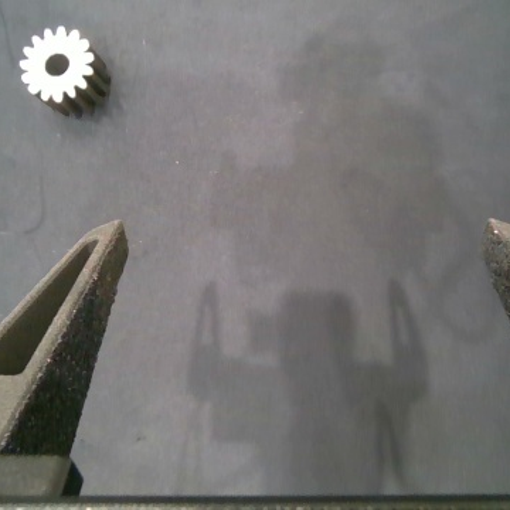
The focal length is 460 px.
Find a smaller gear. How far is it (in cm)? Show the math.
Position in the image: (64, 77)
Opposite edges: (39, 98), (89, 48)
Apparent span = √((89 − 39)² + (98 − 48)²) = 71 px
True span ≈ 3.9 cm
Distance = focal length × true span / apparent span = 460 × 3.9 / 71 = 25.3 cm
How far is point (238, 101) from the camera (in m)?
0.274
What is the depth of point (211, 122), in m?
0.274
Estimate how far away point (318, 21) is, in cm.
27.5
